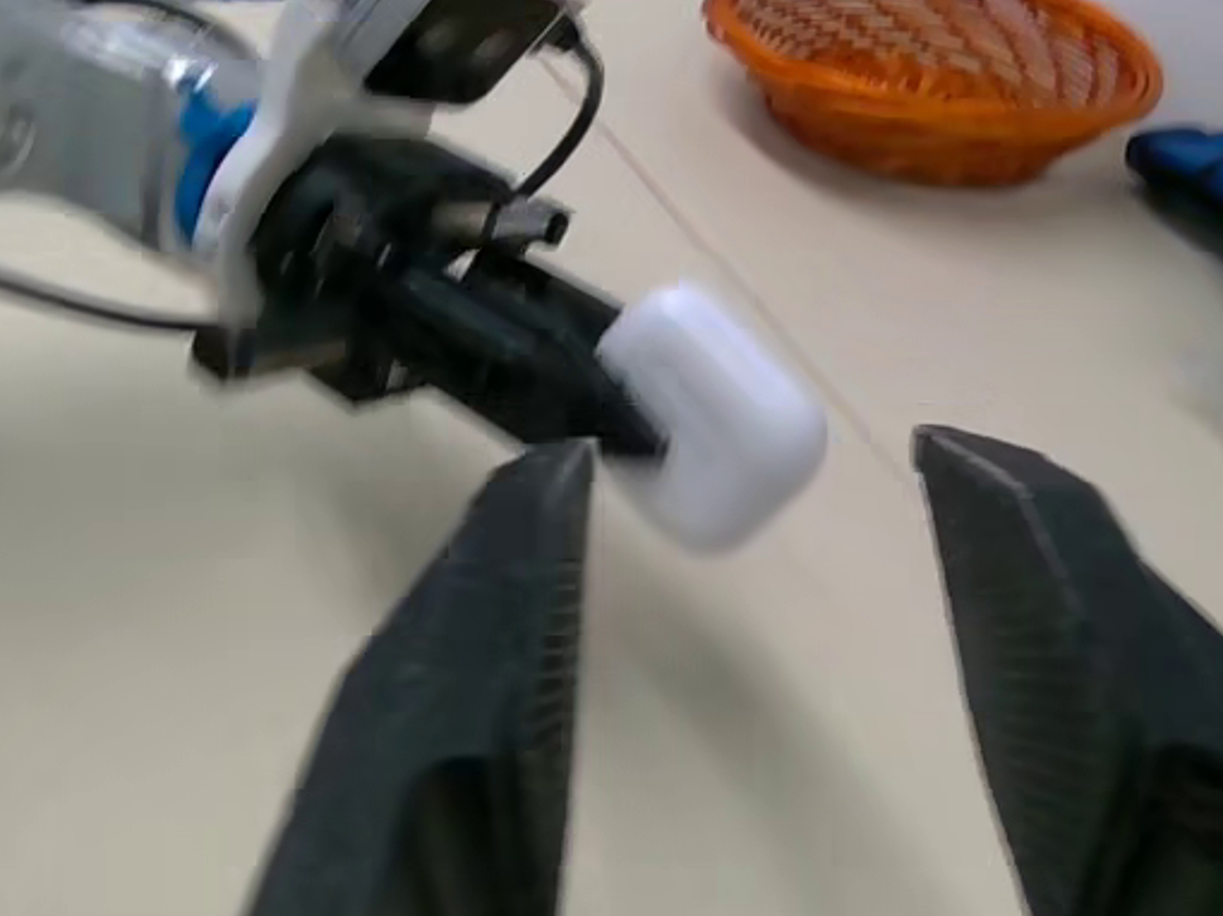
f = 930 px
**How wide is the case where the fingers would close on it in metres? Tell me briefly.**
About 0.058 m, judging by the image.

